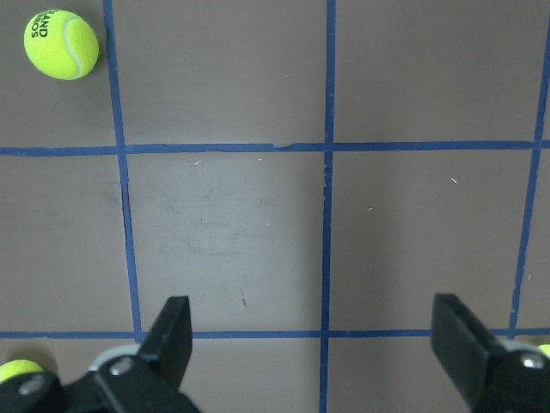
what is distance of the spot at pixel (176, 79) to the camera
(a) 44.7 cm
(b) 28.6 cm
(a)
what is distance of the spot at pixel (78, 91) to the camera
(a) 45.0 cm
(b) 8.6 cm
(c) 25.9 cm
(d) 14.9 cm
(a)
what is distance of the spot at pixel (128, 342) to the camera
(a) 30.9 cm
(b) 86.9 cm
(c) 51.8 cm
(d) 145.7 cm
(c)
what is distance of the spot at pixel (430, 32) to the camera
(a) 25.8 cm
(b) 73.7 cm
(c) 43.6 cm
(c)
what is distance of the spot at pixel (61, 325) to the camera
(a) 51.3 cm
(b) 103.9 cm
(a)
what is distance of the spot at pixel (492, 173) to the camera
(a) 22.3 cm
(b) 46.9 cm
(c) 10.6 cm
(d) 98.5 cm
(b)
